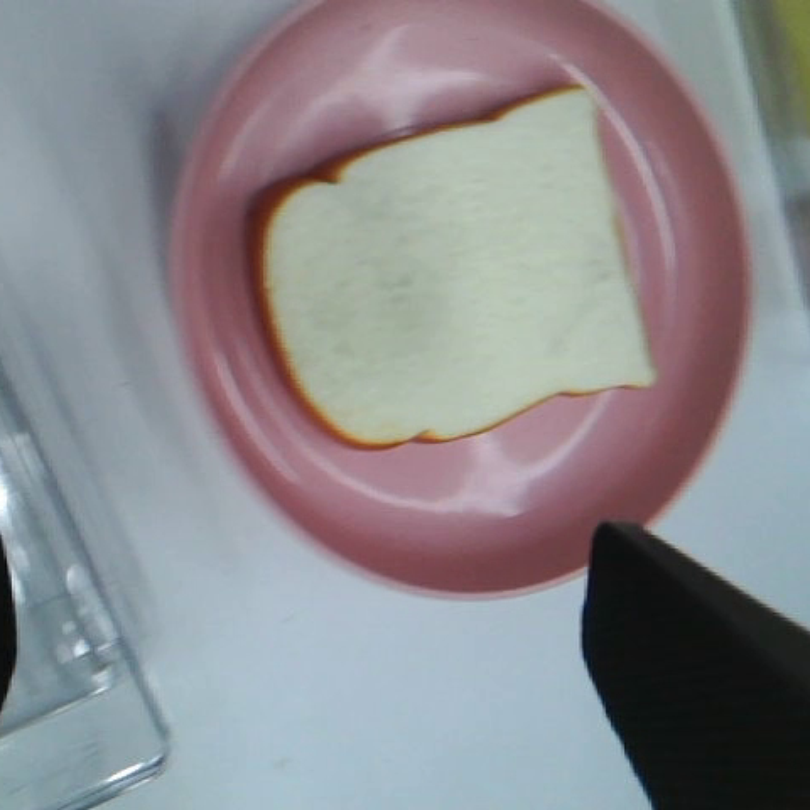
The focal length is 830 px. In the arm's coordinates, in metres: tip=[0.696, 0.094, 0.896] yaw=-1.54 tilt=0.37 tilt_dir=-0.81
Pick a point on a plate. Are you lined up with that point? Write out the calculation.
Plate: at (493, 513)
Spot straight below the gripper: (150, 402)
Error right in the image ≈ 0.125 m
Error up in the image ≈ -0.043 m
Image right, in the arm's axes = (cos(yaw), sin(yaw)) = (cos(-1.54), sin(-1.54)) = (0.031, -1.000)
Image up, in the arm's axes = (-sin(yaw), cos(yaw)) = (1.000, 0.031)
Move = error right · image right + error up · image up = 0.125 · (0.031, -1.000) + (-0.043) · (1.000, 0.031) = (-0.039, -0.126) m
Goal = tip + move = (0.696, 0.094) + (-0.039, -0.126) = (0.657, -0.032) m
Distance to move = √((-0.039)² + (-0.126)²) = 0.132 m
Lined up (within 0.02 m)? 0.132 ≥ 0.02, so no
